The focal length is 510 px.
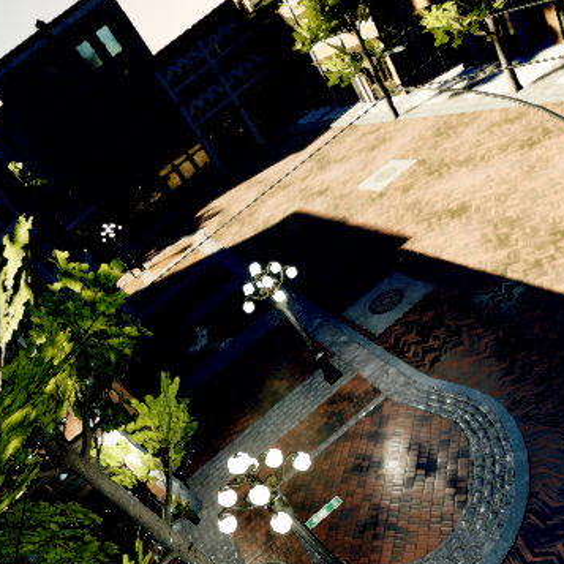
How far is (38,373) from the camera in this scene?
460 cm

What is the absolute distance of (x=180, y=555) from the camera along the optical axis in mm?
7350

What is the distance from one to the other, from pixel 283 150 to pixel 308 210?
14.8m

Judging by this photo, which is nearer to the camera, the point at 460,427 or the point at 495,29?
the point at 460,427

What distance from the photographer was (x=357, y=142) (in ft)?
93.6

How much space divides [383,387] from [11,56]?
1499 inches

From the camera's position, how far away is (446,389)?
1020 centimetres

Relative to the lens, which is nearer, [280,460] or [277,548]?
[280,460]

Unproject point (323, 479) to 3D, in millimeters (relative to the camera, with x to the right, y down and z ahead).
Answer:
(852, 4132, 10018)

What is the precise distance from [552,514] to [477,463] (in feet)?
4.86

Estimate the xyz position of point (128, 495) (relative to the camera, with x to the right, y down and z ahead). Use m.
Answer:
(-2.26, 3.17, 7.08)

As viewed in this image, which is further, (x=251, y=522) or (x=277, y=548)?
(x=251, y=522)

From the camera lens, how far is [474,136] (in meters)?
20.1

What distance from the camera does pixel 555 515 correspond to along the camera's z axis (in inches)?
280

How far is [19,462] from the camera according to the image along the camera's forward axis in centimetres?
516

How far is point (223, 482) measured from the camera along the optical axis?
11673 millimetres

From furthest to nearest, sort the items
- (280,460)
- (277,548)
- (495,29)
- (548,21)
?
(548,21), (495,29), (277,548), (280,460)

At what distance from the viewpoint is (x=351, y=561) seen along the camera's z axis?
8126 mm

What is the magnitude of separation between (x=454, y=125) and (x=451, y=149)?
241 centimetres

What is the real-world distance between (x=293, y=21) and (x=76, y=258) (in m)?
21.0

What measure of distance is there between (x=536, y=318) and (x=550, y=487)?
4082 mm

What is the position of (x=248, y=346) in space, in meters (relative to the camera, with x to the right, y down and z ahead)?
(-1.10, 2.23, 16.55)

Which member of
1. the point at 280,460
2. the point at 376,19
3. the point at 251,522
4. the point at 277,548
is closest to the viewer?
the point at 280,460
